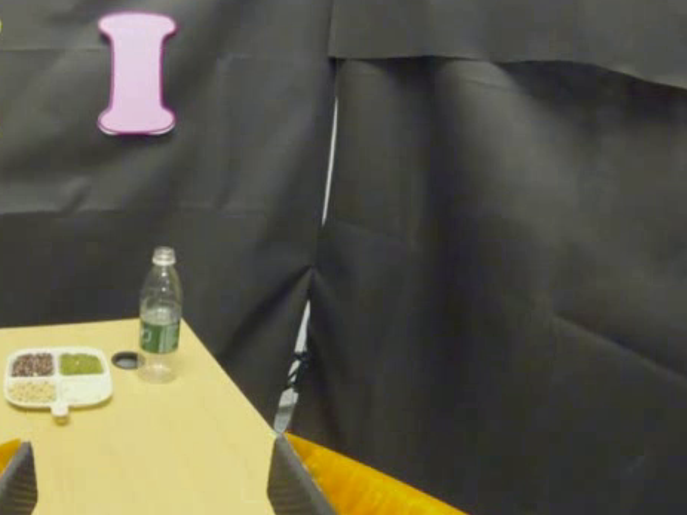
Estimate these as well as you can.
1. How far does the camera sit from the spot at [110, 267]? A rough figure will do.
892 mm.
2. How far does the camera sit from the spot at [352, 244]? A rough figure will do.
1075 mm.
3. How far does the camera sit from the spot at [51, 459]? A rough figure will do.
420 mm.
